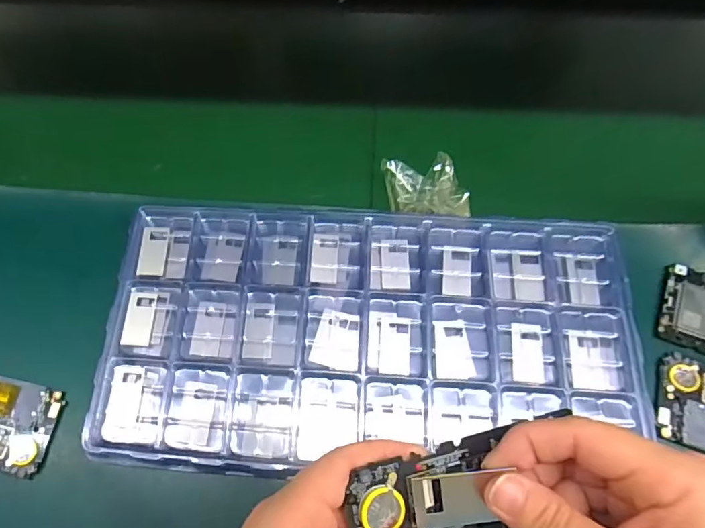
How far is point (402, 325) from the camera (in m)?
0.342
